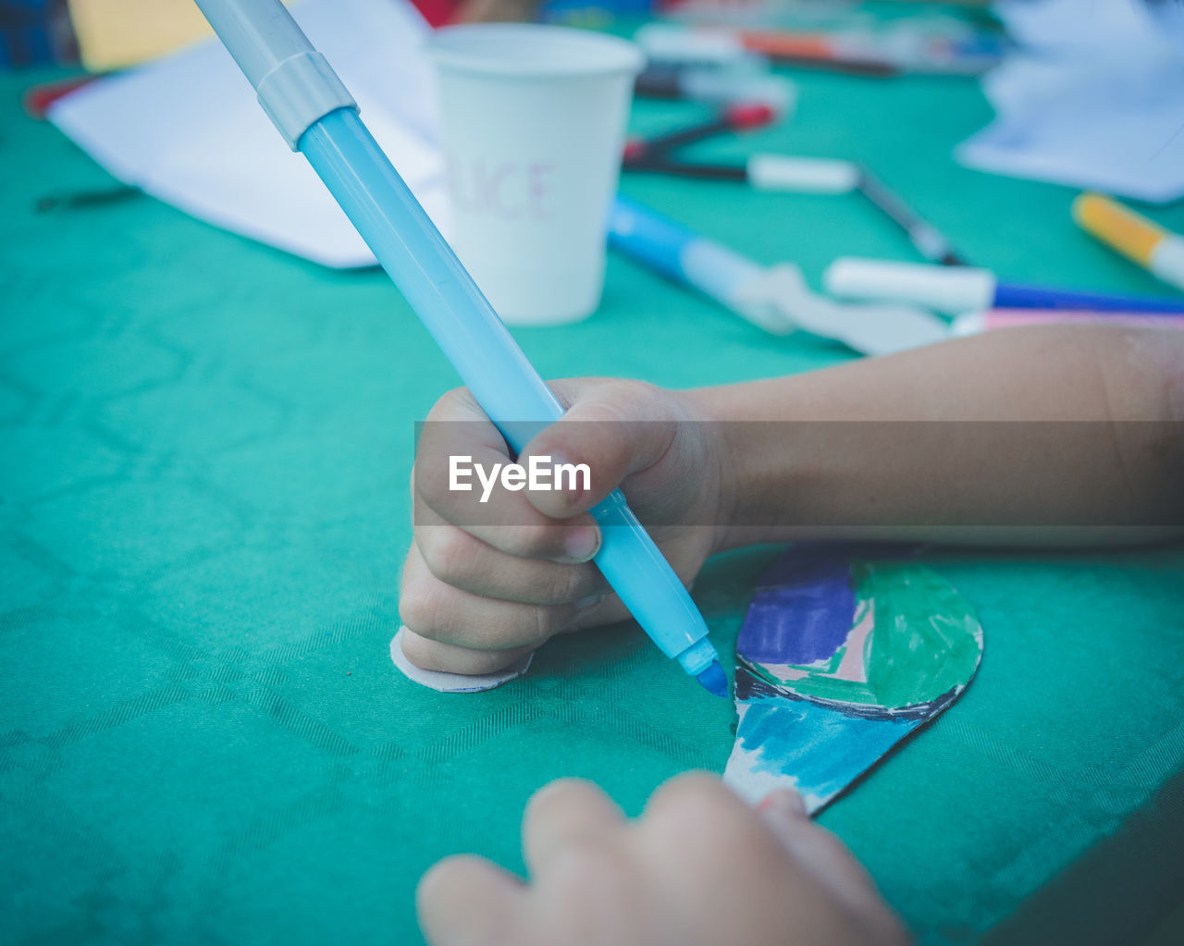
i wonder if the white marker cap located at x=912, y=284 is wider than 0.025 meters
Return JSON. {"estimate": false}
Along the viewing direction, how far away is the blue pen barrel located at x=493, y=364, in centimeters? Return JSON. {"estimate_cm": 20.8}
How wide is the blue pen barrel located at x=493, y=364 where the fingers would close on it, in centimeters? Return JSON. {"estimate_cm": 0.9}
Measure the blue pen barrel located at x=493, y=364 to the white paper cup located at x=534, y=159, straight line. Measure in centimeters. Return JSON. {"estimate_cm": 12.8}
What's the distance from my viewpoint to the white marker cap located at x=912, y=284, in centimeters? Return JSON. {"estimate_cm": 35.2}
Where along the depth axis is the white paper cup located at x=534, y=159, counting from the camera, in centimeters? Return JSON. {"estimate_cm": 32.1}
